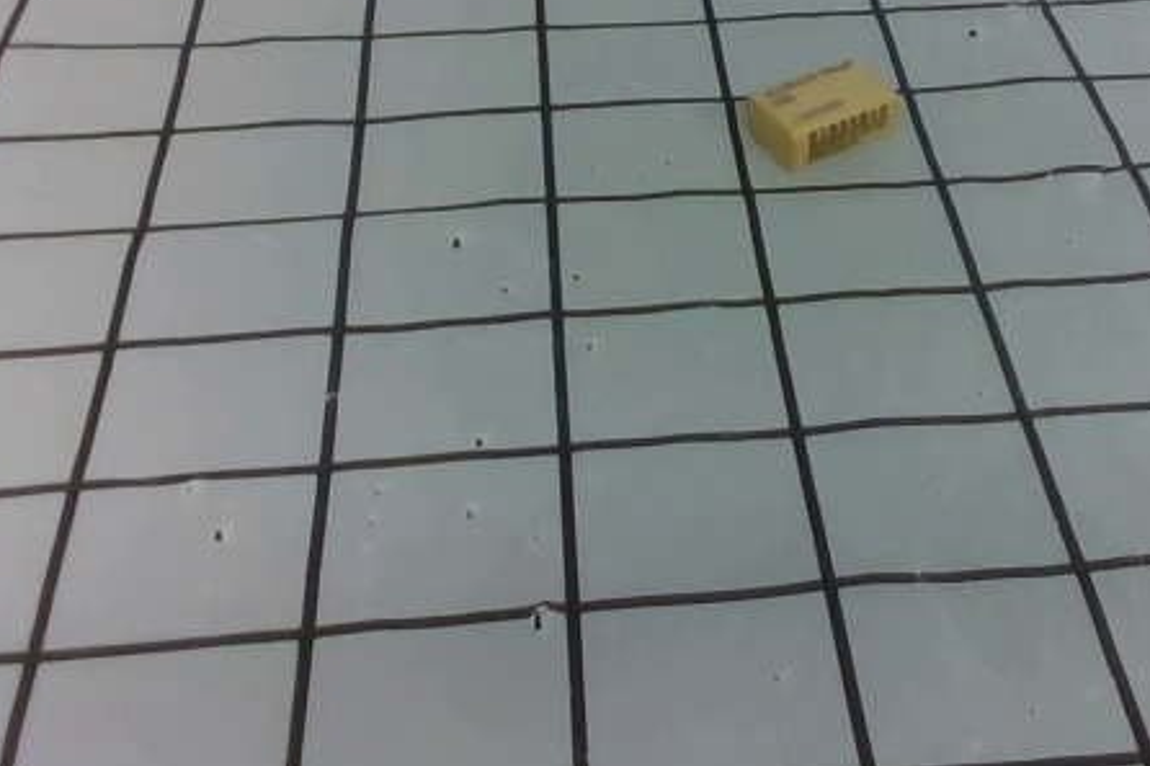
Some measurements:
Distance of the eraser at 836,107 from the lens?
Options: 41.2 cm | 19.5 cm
41.2 cm
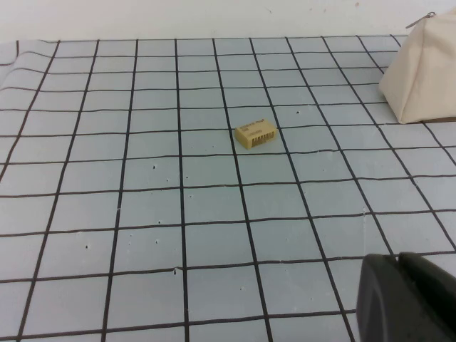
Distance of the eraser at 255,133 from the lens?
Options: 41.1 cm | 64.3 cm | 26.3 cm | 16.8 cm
41.1 cm
